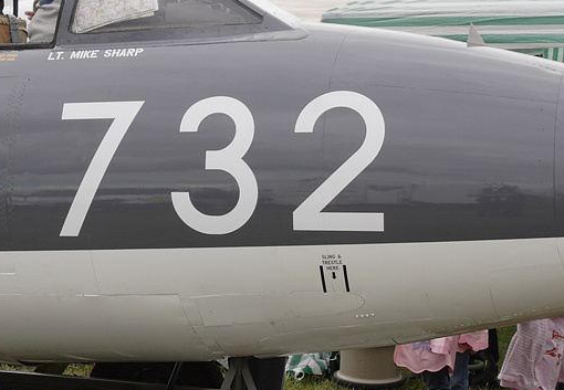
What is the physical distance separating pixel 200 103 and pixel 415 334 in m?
1.22

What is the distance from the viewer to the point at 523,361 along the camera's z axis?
5.28 meters

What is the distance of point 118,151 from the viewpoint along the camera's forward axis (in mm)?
3849

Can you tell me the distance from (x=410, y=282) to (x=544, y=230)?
1.63ft

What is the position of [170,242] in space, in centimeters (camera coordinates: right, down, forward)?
(-42, 18, 382)

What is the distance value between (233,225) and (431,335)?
90cm

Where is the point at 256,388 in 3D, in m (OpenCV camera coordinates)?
(-0.12, 0.85, 4.44)

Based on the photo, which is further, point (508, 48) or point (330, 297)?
point (508, 48)

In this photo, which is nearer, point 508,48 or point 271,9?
point 271,9

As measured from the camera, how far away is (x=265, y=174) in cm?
372

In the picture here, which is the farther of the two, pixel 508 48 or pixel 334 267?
pixel 508 48

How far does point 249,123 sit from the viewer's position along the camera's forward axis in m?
3.78

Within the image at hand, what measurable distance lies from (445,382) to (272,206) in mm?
2617

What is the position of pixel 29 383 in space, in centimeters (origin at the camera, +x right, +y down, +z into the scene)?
(-139, 104, 543)

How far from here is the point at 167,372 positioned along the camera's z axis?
217 inches

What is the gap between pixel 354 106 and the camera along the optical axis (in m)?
3.77

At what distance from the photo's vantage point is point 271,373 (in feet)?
16.0

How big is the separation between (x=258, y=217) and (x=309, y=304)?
16.0 inches

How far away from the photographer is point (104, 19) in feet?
13.9

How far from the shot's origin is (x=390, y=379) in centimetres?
723

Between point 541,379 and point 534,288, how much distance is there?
1.75 metres
